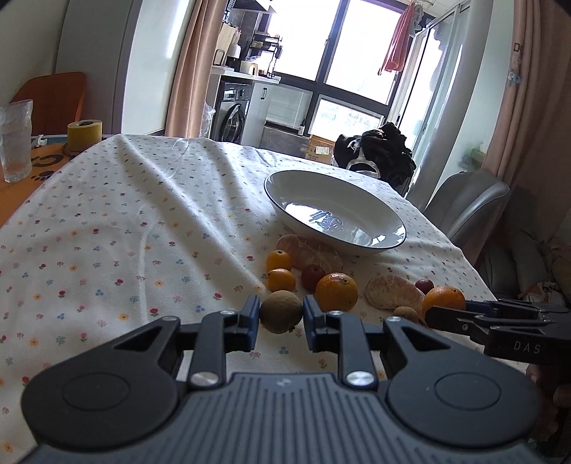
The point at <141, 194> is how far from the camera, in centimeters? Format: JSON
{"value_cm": 31.8}

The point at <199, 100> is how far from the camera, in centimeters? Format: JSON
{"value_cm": 121.1}

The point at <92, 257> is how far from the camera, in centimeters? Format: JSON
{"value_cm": 20.8}

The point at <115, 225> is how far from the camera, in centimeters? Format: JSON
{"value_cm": 25.0}

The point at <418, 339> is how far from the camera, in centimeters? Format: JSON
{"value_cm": 7.9}

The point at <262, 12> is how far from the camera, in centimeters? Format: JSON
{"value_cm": 210.3}

